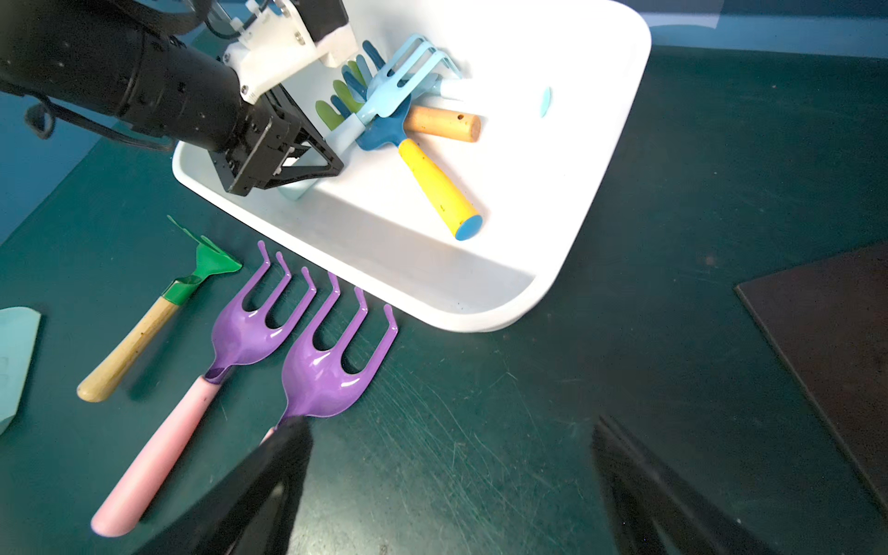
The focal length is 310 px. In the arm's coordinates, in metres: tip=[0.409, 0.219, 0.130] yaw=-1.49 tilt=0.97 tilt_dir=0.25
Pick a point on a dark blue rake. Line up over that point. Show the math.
Dark blue rake: at (385, 132)
Where the gripper would land: (487, 444)
Offset right in the picture ≈ -0.082 m
Offset up in the picture ≈ 0.247 m
Picture right, in the arm's axes = (cos(yaw), sin(yaw)) = (cos(-1.49), sin(-1.49)) = (0.081, -0.997)
Picture up, in the arm's axes = (-sin(yaw), cos(yaw)) = (0.997, 0.081)
Move = offset right × picture right + offset up × picture up = -0.082 × (0.081, -0.997) + 0.247 × (0.997, 0.081) = (0.240, 0.102) m
Goal = tip + move = (0.409, 0.219) + (0.240, 0.102) = (0.649, 0.321) m
Length of the move = √(0.240² + 0.102²) = 0.261 m
Lined up to begin with (within 0.02 m)? 0.261 ≥ 0.02, so no
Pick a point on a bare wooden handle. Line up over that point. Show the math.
Bare wooden handle: at (442, 122)
Where the gripper would land: (487, 444)
Offset right in the picture ≈ -0.026 m
Offset up in the picture ≈ 0.250 m
Picture right, in the arm's axes = (cos(yaw), sin(yaw)) = (cos(-1.49), sin(-1.49)) = (0.081, -0.997)
Picture up, in the arm's axes = (-sin(yaw), cos(yaw)) = (0.997, 0.081)
Move = offset right × picture right + offset up × picture up = -0.026 × (0.081, -0.997) + 0.250 × (0.997, 0.081) = (0.247, 0.046) m
Goal = tip + move = (0.409, 0.219) + (0.247, 0.046) = (0.656, 0.265) m
Length of the move = √(0.247² + 0.046²) = 0.251 m
Lined up to begin with (within 0.02 m)? 0.251 ≥ 0.02, so no
